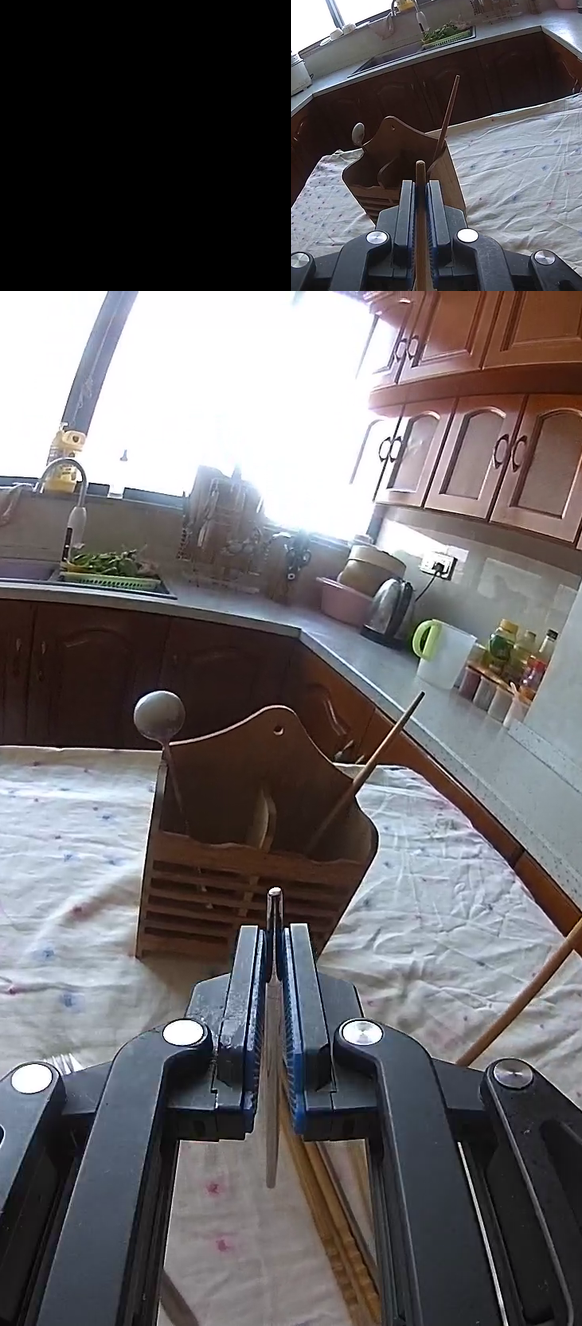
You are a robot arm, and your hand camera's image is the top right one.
Taking depth into account, what's the distance between the spot at (327,150) and the spot at (509,198)? Tell me briefly. Answer: Somewhere around 145.3 cm.
Can you tell how much farther the camera is from the spot at (575,37) than from the spot at (370,195)? Tell me briefly. Answer: Around 42.8 cm deeper.
What's the depth of the spot at (509,198) in this frame? Answer in a sentence. Answer: It's roughly 39.6 cm from the lens.
At what distance from the camera does the spot at (486,93) appear? Tell me briefly. Answer: Looks like 134.7 cm.
For this image, determine the depth of the spot at (327,150). Tell me briefly. Answer: About 157.9 cm.
Is the spot at (519,169) or the spot at (345,86) the nearer one? Answer in a sentence. Answer: The spot at (519,169) is closest.
How far is the spot at (370,195) located from the spot at (575,37)? Tell me briefly. Answer: Close to 89.1 cm.
